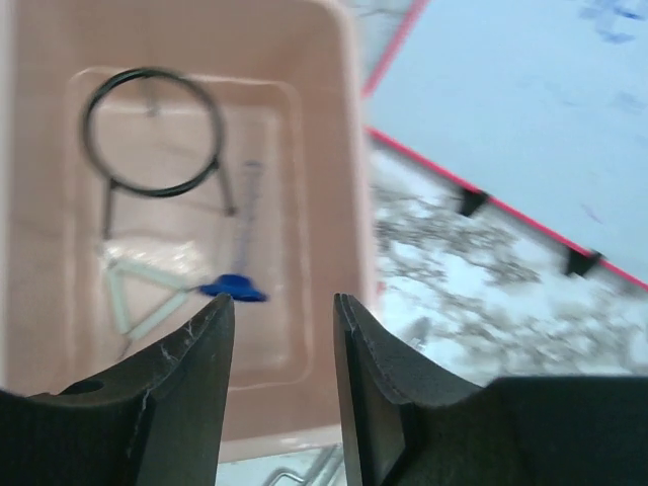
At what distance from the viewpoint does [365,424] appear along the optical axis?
7.8 cm

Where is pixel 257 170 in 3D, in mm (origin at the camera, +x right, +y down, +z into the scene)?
(-62, -67, 408)

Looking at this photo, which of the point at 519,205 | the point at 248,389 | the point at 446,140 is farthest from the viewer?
the point at 519,205

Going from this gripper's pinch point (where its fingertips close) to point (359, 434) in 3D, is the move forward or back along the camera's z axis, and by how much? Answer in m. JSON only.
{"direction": "back", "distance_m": 0.065}

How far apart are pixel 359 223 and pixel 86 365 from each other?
246 millimetres

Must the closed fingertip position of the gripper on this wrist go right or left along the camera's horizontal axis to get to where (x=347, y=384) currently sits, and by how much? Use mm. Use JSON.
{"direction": "right", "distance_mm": 18}

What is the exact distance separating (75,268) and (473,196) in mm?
366

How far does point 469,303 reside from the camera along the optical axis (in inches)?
18.16

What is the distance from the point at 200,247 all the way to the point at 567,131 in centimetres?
35.1

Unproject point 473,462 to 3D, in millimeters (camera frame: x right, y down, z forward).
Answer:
(13, 20, 40)

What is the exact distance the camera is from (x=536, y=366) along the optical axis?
1.564 feet

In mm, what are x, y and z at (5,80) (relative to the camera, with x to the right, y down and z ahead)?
(-166, -85, 221)

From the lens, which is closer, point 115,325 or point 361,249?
point 361,249

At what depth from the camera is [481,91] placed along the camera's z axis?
40.0 centimetres

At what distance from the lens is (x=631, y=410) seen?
3.4cm

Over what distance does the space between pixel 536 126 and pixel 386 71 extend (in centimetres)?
14.8

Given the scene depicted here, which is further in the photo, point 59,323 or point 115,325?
point 115,325

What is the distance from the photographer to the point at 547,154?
1.396 feet

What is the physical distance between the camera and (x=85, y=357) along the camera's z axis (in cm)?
34.0

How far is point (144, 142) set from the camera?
1.248 ft

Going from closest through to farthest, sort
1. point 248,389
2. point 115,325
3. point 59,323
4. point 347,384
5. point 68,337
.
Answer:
point 347,384
point 59,323
point 68,337
point 115,325
point 248,389

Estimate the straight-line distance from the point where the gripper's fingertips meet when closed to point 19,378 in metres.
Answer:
0.17

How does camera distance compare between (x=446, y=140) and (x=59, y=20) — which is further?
(x=446, y=140)

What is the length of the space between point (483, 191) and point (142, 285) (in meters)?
0.34

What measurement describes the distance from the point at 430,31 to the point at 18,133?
31.9cm

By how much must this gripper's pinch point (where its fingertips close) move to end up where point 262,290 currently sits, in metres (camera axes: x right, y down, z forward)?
(-0.043, 0.022, 0.247)

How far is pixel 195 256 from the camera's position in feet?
1.24
